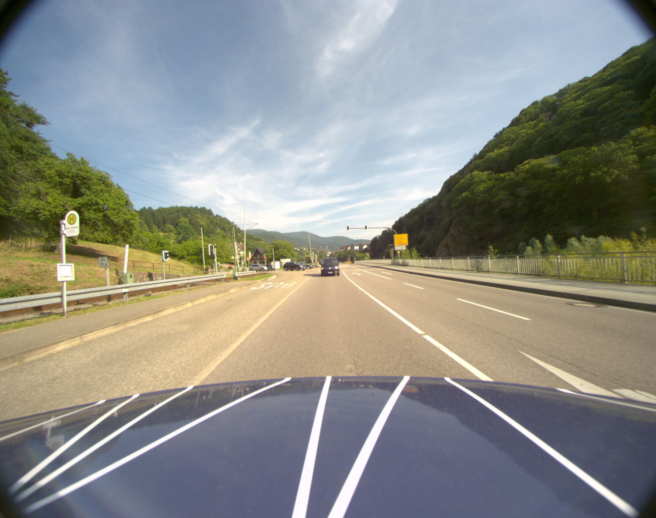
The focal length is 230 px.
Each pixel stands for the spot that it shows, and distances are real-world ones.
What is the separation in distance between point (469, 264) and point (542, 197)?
89758mm

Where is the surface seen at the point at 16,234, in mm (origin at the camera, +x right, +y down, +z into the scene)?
(-34441, -3027, 25373)

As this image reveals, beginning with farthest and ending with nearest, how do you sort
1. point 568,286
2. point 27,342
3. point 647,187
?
point 647,187, point 568,286, point 27,342

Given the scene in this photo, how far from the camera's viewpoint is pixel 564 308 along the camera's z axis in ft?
23.7

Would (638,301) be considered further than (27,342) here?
Yes

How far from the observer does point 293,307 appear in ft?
28.0

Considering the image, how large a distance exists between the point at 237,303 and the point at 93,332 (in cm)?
449

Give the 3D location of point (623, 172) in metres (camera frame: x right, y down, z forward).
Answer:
(72.07, -21.67, 56.37)

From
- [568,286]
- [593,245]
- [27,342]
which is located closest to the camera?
[27,342]

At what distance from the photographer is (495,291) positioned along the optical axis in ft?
35.9

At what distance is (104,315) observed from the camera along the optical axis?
7581 mm

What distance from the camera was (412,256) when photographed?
121 ft

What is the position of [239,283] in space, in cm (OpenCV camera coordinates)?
(-685, 167, 1756)

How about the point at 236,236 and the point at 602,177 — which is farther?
the point at 602,177

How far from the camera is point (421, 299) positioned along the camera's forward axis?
9390mm

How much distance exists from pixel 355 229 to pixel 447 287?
2702cm

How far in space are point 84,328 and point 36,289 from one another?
481 inches

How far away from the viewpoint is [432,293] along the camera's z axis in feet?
36.1

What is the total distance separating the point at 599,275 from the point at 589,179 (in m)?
78.6

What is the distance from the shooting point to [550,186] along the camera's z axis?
234 feet

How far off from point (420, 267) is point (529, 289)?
19.0m

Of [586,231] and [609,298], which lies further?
[586,231]

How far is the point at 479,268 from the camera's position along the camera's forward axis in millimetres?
17102
